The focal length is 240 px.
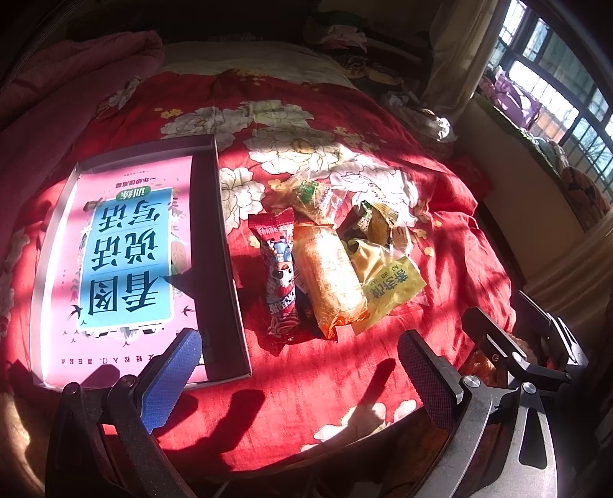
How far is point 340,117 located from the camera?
44.5 centimetres

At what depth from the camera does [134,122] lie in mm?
300

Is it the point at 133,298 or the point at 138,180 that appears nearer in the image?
the point at 133,298

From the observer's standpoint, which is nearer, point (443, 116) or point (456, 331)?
point (456, 331)

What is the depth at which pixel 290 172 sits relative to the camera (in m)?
0.300

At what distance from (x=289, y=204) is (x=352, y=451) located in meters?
0.261

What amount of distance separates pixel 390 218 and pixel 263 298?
5.92 inches

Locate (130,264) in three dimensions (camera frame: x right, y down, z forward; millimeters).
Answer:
(-172, 2, 193)

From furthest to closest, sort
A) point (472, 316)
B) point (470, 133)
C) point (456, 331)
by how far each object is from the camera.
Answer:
point (470, 133) > point (456, 331) > point (472, 316)

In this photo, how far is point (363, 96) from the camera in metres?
0.542

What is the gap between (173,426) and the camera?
0.138 metres

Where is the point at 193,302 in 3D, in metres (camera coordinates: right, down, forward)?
(-0.097, 0.036, 0.195)

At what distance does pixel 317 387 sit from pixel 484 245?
0.388m

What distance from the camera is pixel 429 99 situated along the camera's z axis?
3.936 ft

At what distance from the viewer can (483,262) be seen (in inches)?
12.21

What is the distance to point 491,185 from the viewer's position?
1.143m

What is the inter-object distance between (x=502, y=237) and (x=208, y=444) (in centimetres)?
173.1
